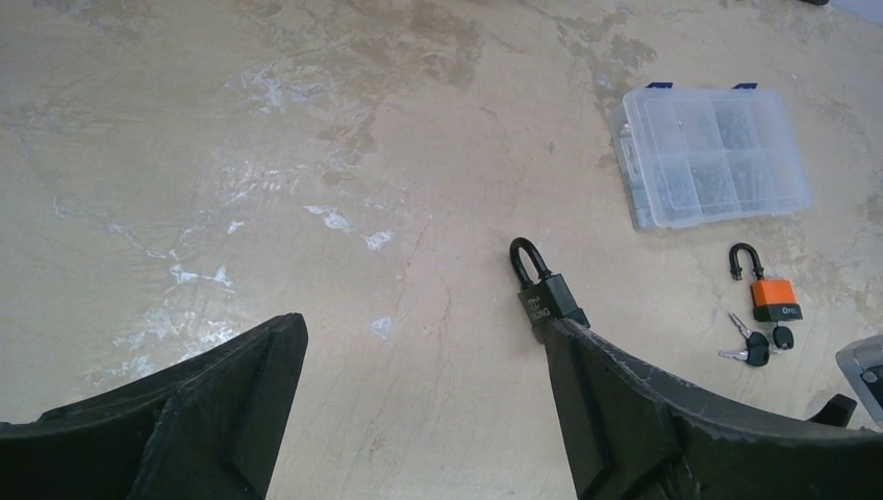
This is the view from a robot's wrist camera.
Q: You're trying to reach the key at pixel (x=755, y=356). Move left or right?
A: right
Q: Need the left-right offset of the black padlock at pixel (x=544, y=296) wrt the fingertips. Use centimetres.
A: 8.2 centimeters right
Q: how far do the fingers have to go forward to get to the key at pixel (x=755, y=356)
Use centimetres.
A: about 13.7 centimeters
